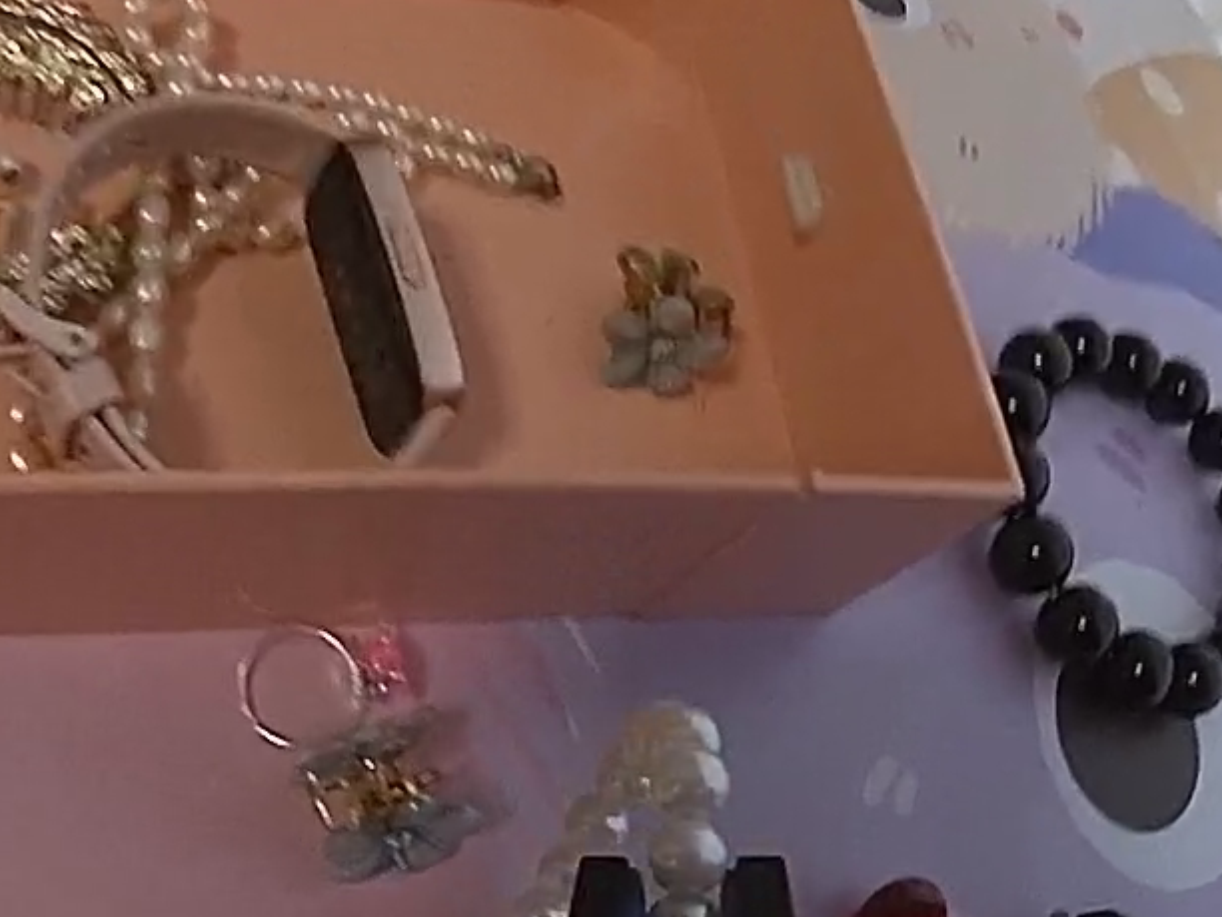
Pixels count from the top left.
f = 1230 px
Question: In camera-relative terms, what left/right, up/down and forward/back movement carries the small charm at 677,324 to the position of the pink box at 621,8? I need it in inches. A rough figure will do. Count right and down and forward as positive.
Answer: (+0, -3, +1)

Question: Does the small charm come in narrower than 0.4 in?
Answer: nope

